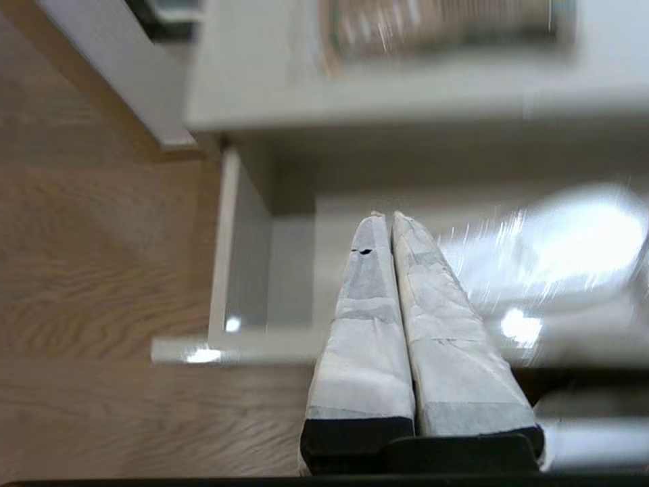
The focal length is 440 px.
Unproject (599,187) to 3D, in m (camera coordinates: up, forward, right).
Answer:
(0.075, 0.569, 0.369)

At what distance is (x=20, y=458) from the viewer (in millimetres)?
1000

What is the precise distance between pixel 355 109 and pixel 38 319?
3.370ft

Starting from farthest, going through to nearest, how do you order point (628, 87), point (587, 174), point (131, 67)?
point (131, 67), point (587, 174), point (628, 87)

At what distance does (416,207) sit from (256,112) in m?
0.266

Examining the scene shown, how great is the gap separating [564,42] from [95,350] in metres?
1.074

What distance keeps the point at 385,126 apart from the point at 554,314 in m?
0.322

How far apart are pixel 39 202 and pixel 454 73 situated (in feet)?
3.855

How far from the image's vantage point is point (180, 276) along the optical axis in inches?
41.95

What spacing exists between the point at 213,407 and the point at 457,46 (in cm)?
83.5

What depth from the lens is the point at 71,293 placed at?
1.099 metres

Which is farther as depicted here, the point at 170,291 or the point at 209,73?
the point at 170,291

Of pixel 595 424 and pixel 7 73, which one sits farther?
pixel 7 73

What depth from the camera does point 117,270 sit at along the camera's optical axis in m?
1.098

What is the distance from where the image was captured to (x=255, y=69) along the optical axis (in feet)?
1.493

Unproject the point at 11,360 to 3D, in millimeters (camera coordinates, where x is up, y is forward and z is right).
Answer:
(-276, 1078, -737)

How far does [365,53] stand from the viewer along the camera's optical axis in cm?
43.5

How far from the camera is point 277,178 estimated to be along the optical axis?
653 mm

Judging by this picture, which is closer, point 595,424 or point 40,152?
point 595,424

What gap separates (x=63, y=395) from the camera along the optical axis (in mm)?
1021

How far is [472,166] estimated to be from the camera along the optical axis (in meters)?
0.612

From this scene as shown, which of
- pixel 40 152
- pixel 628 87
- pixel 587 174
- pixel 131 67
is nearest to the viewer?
pixel 628 87

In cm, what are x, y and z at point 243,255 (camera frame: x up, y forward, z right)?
(-1.4, 50.3, -9.0)
